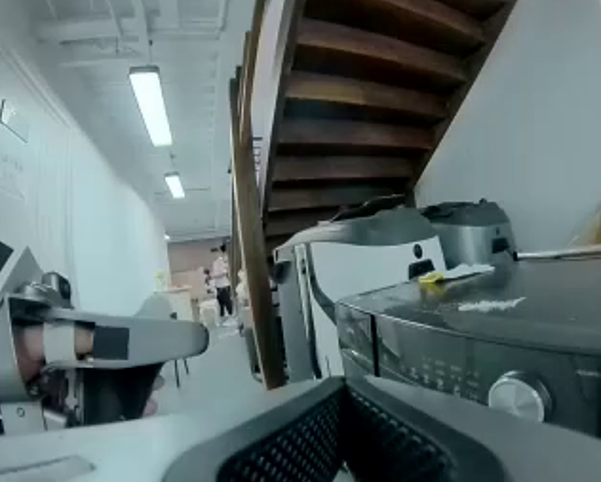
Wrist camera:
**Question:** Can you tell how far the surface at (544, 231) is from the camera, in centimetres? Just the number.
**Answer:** 118.4

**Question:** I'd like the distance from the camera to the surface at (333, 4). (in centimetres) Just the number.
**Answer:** 107.0

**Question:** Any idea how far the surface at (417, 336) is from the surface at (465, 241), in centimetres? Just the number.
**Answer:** 107.1

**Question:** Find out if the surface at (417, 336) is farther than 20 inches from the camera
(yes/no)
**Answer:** no

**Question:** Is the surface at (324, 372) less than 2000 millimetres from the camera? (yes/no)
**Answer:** yes

